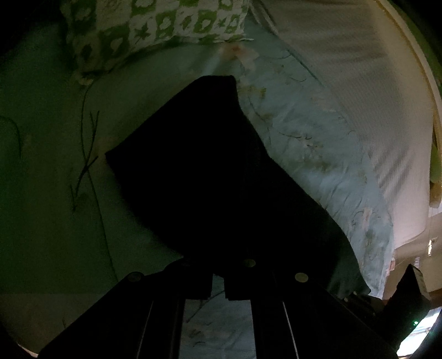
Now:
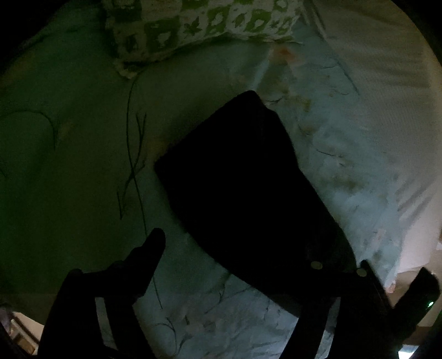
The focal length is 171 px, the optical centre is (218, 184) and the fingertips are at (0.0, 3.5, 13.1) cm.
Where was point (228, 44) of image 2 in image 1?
[179, 48]
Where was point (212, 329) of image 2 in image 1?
[201, 340]
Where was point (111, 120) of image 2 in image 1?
[68, 122]
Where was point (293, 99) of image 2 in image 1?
[246, 88]
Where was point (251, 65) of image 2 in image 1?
[201, 61]
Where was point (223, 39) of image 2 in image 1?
[174, 44]
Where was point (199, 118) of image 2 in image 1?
[150, 111]
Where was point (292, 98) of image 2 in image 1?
[245, 87]
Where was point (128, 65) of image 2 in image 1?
[86, 75]
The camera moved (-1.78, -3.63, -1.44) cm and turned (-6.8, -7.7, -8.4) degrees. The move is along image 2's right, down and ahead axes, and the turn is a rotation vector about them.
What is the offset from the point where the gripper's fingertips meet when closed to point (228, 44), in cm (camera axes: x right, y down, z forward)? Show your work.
In image 1: (179, 48)
Lens distortion: too large to triangulate
Estimated depth: about 18.7 cm
Right of the camera: about 1.4 cm
Down from the camera: about -20.6 cm
Offset = (right, down, depth) - fingertips = (1.4, -20.6, 18.7) - (0.0, 3.5, 13.1) = (1.4, -24.1, 5.6) cm
Would the fingertips close on that exact spot? no
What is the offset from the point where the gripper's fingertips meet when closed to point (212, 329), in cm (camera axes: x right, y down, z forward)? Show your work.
In image 1: (201, 340)
Lens distortion: too large to triangulate
Estimated depth: about 16.3 cm
Right of the camera: about -0.9 cm
Down from the camera: about 19.0 cm
Offset = (right, down, depth) - fingertips = (-0.9, 19.0, 16.3) - (0.0, 3.5, 13.1) = (-0.9, 15.5, 3.2) cm
Would the fingertips close on that exact spot? no
